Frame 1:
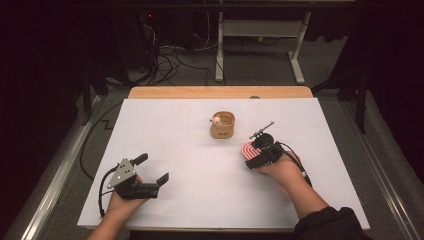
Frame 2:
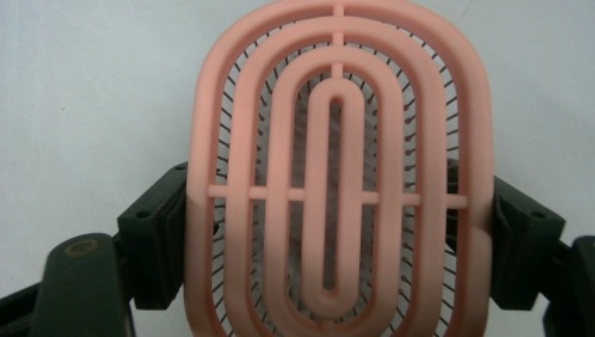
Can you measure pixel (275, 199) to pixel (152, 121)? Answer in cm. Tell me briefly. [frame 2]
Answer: Pixel (152, 121) lies at a distance from pixel (275, 199) of about 7.0 cm.
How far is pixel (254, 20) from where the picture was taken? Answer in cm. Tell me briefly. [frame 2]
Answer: The z-distance from the camera to pixel (254, 20) is 7.9 cm.
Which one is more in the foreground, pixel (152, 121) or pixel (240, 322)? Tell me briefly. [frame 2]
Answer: Between pixel (240, 322) and pixel (152, 121), the nearer to the camera turns out to be pixel (240, 322).
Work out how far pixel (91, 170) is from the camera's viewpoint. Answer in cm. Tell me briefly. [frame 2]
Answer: The distance between the lens and pixel (91, 170) is 11.2 cm.
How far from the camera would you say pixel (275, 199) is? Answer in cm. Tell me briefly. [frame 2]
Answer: The z-distance from the camera to pixel (275, 199) is 7.0 cm.
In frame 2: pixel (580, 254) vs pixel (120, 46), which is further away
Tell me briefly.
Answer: Seen from the camera, of pixel (580, 254) and pixel (120, 46) the further one is pixel (120, 46).
